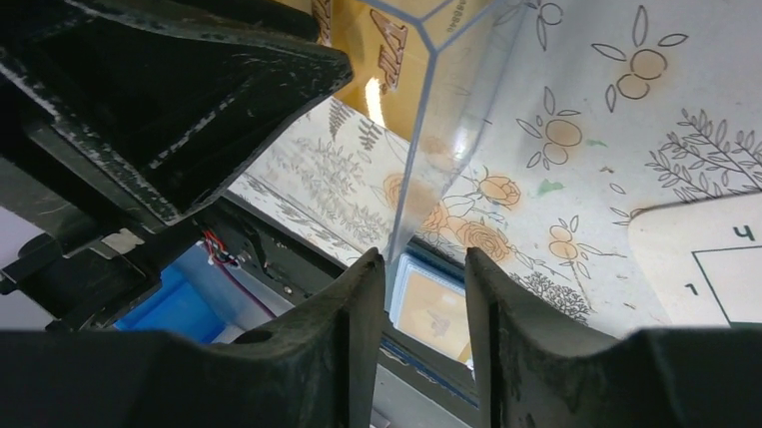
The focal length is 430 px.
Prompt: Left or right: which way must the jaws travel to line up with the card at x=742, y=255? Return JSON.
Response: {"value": "right"}

